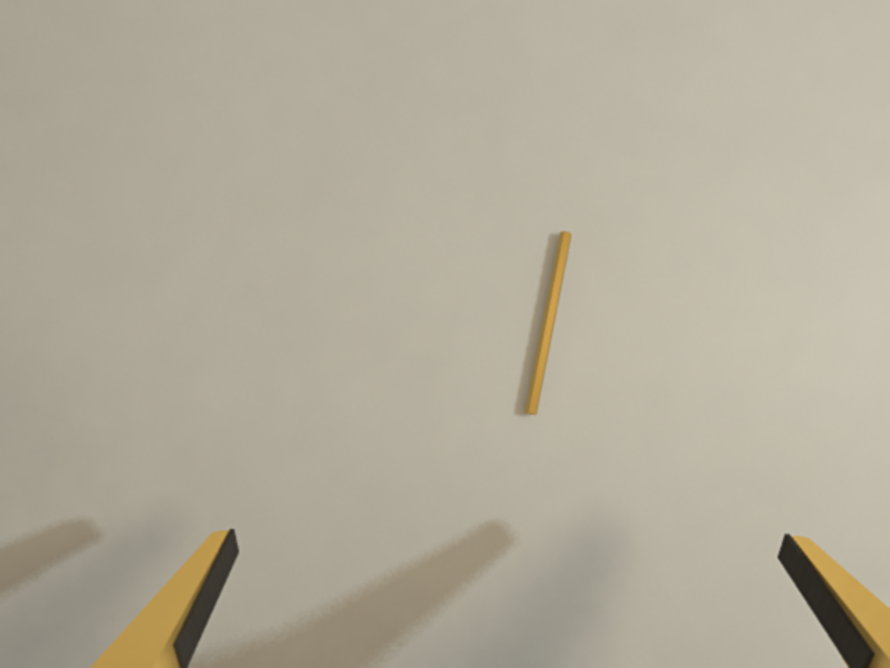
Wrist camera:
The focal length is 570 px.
Relative to where the hand is now, is the driver bit left or right? -> The answer is right.
Give the lateral move that would center the gripper on point (217, 484). Answer in cm. -> Probably 7.3 centimeters to the left.
Is point (88, 653) at a distance of less than 20 centimeters from the tips of the gripper fingers? (Y/N) -> Y
Distance from the end of the fingers to point (743, 596), please. Answer in cm. -> Around 8.3 centimeters to point (743, 596).
How far does the driver bit lie from the point of view of this shot in cm? -> Somewhere near 15.4 centimeters.
Ignoring left-right and up-down, how far ahead of the fingers along the gripper's pointing direction is point (217, 484) in cm? -> Close to 3.2 centimeters.
